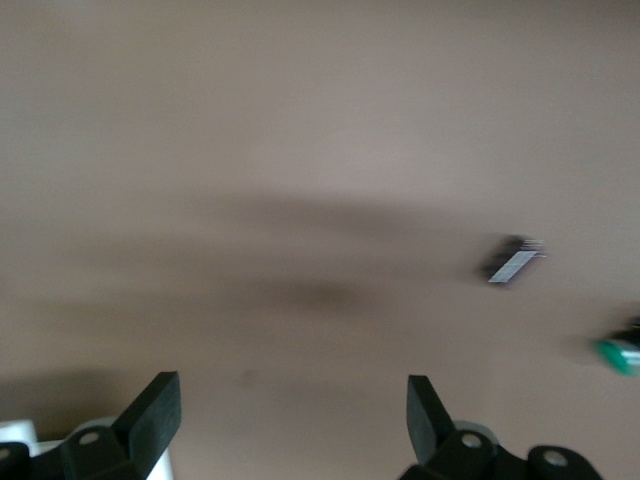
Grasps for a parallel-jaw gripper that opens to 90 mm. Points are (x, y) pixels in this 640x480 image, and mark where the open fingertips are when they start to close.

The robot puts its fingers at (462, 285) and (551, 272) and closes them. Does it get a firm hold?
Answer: No

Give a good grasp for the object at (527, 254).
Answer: [[482, 246], [524, 272]]

